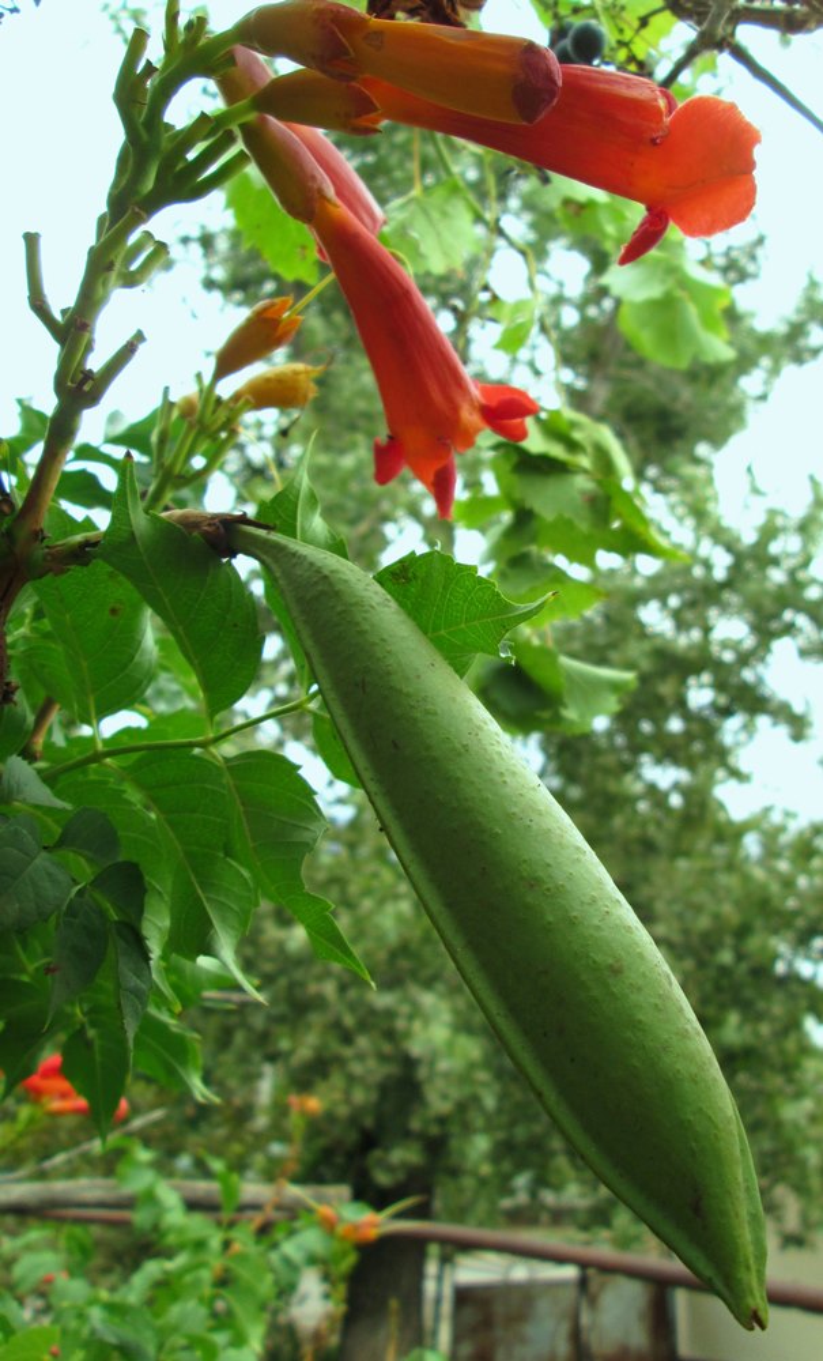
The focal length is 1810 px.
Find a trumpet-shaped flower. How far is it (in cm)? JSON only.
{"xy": [620, 147], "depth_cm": 30.1}
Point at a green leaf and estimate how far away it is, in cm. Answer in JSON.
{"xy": [188, 595], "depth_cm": 28.3}
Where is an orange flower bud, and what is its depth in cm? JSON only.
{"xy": [318, 102], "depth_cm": 28.6}
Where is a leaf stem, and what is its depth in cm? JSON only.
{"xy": [178, 741], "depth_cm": 31.2}
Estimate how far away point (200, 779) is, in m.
0.305
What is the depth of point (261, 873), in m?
0.298
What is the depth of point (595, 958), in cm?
22.8
